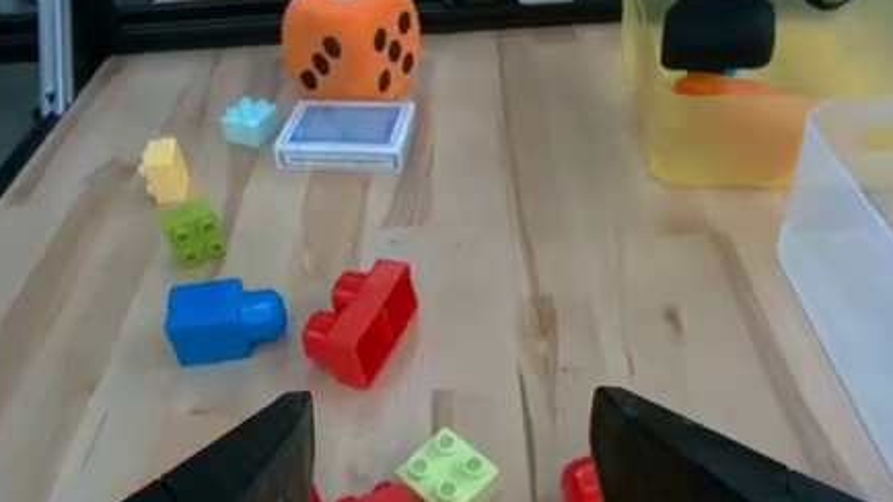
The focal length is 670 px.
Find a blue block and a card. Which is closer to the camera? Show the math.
Blue block: at (223, 319), depth ≈ 33.9 cm
Card: at (346, 134), depth ≈ 48.0 cm
Comparison: 33.9 < 48.0
Closer to the camera: blue block
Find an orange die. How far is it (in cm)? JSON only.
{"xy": [350, 36], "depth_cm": 48.5}
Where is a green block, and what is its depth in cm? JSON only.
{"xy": [447, 468], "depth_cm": 28.1}
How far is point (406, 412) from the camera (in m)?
0.326
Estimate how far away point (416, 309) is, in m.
0.374
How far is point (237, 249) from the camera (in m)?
0.424
